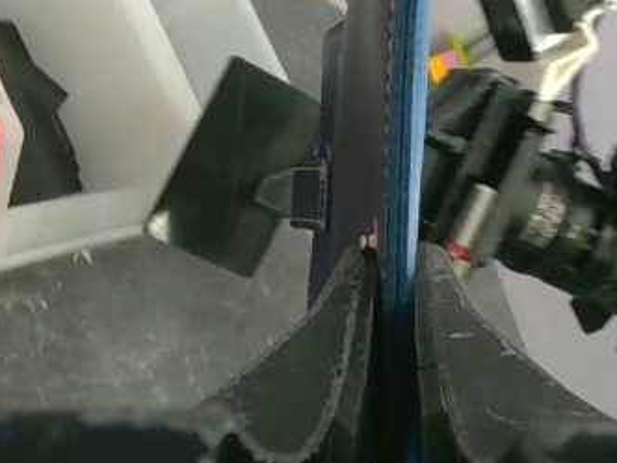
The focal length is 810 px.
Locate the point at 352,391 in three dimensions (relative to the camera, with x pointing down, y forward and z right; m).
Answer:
(0.017, 0.087, 0.005)

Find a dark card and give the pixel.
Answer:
(26, 99)

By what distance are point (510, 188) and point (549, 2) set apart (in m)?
0.093

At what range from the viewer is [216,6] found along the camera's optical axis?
1.765ft

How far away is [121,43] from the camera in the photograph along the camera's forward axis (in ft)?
1.408

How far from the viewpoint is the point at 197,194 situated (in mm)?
349

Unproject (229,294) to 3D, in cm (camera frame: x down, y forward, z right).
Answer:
(3.9, 52.2, -4.8)

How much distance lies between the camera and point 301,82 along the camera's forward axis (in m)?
0.729

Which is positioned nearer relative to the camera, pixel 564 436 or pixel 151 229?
pixel 564 436

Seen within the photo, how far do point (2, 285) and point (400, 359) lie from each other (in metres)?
0.336

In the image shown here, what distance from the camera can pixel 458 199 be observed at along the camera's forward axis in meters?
0.356

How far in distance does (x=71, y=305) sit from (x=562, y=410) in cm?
37.0

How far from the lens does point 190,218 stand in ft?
1.145

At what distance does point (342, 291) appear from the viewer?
12.0cm

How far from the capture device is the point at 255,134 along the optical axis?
35.2cm

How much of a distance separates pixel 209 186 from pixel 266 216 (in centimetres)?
2.9

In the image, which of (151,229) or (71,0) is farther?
(71,0)

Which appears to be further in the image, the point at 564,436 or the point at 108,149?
the point at 108,149
